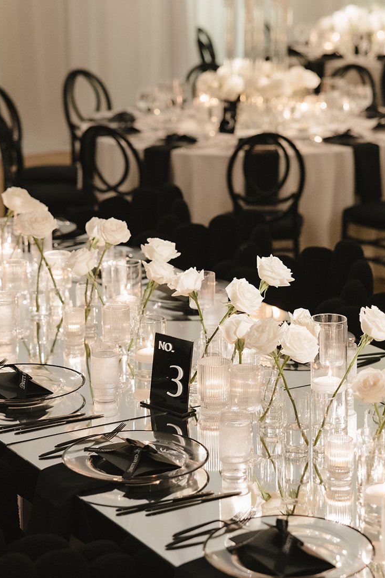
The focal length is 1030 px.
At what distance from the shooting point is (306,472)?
2.09 meters

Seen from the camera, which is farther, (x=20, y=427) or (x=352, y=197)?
(x=352, y=197)

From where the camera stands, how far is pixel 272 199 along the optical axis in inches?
236

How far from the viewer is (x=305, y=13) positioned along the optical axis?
13.2 meters

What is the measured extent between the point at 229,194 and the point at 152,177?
518 millimetres

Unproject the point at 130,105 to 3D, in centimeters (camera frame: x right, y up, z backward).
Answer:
(-72, 212, -1188)

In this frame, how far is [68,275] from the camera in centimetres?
327

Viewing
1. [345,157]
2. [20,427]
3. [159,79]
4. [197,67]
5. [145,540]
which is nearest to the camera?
[145,540]

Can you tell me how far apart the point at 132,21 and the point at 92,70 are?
2.52 feet

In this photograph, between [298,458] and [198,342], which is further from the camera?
[198,342]

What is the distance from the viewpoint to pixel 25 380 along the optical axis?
251cm

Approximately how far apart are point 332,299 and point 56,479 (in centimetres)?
140

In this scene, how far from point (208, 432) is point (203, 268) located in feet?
6.19

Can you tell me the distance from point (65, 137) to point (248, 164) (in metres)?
6.13

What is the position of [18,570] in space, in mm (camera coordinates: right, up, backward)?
(-290, -470, -1744)

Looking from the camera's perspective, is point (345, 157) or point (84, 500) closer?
point (84, 500)

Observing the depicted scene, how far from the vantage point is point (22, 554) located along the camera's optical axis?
5.87 feet

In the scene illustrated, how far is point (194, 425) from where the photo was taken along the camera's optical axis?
2376 millimetres

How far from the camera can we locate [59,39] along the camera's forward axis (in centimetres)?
1152

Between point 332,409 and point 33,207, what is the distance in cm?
134

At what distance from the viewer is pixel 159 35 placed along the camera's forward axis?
472 inches

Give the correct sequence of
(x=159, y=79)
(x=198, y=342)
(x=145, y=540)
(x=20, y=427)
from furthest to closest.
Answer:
(x=159, y=79), (x=198, y=342), (x=20, y=427), (x=145, y=540)

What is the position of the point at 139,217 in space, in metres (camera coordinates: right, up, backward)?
(-0.25, 0.33, -4.84)
